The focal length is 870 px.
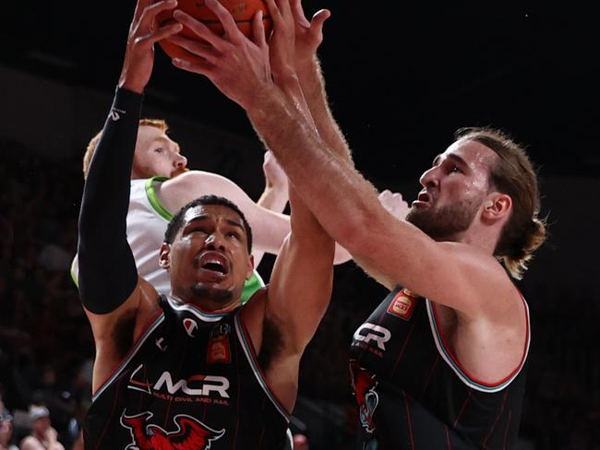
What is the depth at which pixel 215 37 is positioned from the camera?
2029mm

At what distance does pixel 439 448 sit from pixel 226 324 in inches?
26.9

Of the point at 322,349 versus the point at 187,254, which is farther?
the point at 322,349

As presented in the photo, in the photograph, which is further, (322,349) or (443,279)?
(322,349)

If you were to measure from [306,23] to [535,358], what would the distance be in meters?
9.19

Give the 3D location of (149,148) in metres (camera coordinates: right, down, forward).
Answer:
(-0.67, -0.34, 3.83)

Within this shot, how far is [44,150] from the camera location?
10.6 meters

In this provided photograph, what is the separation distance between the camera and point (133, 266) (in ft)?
7.91

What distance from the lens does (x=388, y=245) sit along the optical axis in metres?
2.16

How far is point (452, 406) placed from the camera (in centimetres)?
232

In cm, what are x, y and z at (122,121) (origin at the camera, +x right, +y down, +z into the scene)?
(-46, -27, 227)

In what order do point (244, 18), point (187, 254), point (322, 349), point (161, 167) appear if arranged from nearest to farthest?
point (244, 18) < point (187, 254) < point (161, 167) < point (322, 349)

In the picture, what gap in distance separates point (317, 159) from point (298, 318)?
53cm

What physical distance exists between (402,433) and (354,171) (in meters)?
0.71

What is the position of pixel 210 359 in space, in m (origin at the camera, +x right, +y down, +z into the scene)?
(-0.25, 0.37, 2.41)

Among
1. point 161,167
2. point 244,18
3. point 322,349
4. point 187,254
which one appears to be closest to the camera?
point 244,18

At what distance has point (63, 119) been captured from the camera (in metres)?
10.7

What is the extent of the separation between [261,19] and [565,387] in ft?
30.8

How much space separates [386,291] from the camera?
11266 millimetres

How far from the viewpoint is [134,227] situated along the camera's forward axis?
343 cm

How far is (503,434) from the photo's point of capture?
240 cm

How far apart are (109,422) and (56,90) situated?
8927mm

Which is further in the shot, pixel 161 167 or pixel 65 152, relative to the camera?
pixel 65 152
